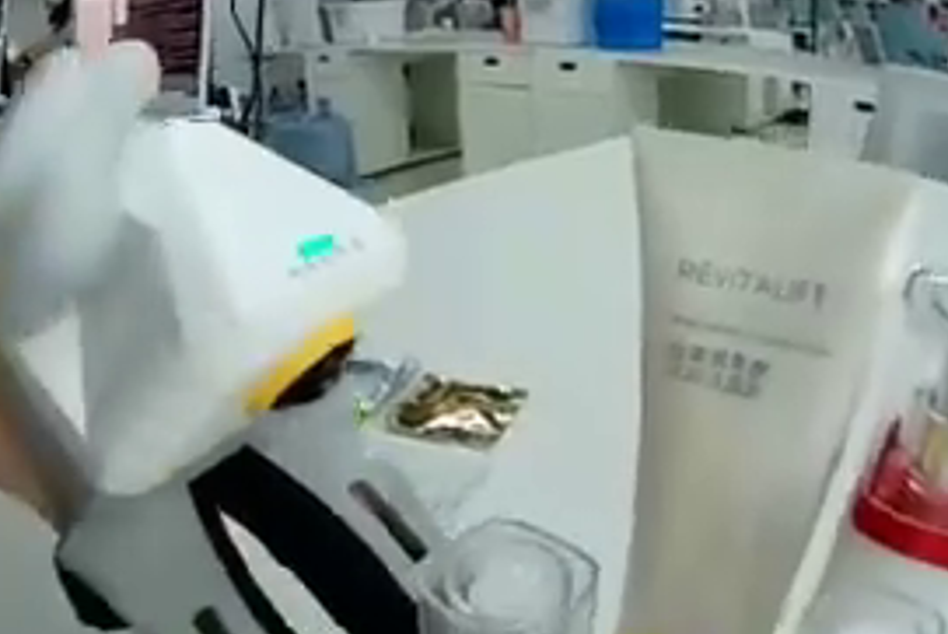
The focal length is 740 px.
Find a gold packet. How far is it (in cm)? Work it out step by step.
Location: (463, 415)
Edge pixels: (403, 401), (510, 421)
Apparent size = √((510 − 403)² + (421 − 401)²) = 109 px
Real size ≈ 6.2 cm
Depth = focal length × real size / apparent size = 740 × 6.2 / 109 = 42.1 cm
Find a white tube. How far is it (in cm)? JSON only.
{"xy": [774, 257], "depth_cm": 13.0}
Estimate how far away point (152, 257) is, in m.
0.113
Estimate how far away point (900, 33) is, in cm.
268.0
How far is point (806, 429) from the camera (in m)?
0.135
